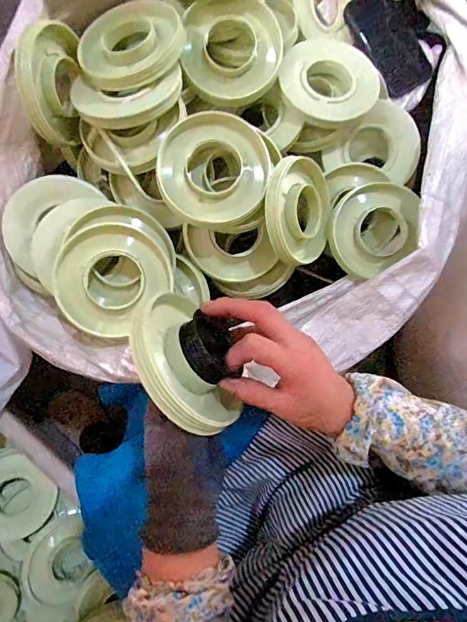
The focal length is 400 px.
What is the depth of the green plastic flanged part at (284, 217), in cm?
50.0
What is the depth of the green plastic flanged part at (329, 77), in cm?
53.2
